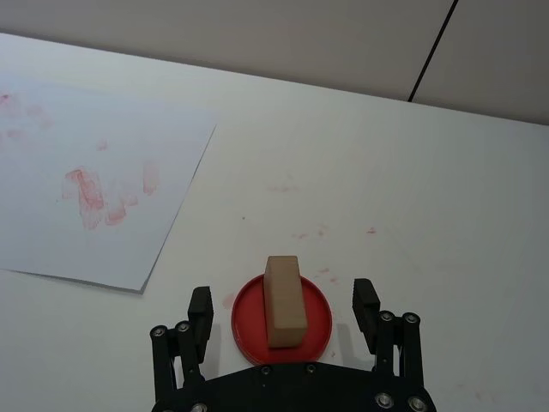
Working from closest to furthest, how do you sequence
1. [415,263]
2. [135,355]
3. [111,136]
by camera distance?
[135,355] → [415,263] → [111,136]

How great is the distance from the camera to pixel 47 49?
1.336 ft

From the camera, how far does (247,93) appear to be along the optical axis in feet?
1.26

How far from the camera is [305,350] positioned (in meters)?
0.21

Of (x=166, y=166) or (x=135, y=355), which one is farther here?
(x=166, y=166)

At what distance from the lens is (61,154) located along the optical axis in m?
0.31

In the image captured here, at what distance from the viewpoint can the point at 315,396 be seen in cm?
10.1

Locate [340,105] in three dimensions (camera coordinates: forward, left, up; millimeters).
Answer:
(382, -76, 114)

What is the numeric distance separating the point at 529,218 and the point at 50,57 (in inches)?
21.22

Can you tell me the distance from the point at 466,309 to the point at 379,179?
131mm

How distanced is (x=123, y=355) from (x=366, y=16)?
371 millimetres

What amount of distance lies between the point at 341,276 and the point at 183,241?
4.91 inches

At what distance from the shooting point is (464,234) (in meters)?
0.29

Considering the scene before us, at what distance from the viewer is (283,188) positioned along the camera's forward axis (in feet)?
1.00

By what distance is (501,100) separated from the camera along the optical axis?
37.6 centimetres

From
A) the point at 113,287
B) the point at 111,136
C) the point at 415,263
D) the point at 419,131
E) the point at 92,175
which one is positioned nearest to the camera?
the point at 113,287

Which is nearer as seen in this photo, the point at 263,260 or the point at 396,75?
the point at 263,260

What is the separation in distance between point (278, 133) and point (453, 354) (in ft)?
0.80

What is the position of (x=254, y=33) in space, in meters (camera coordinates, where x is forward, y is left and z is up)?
(0.384, 0.021, 0.197)

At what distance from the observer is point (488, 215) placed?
0.30 m

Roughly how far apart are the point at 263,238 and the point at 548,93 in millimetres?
349

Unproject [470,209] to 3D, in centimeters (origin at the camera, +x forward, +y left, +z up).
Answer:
(30.5, -18.0, -0.2)

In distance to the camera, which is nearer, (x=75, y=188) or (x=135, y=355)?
(x=135, y=355)
